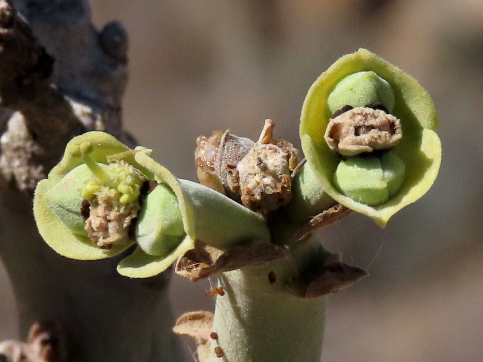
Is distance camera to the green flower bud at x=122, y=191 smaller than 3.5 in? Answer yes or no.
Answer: Yes
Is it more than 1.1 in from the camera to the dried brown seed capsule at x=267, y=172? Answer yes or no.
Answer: Yes
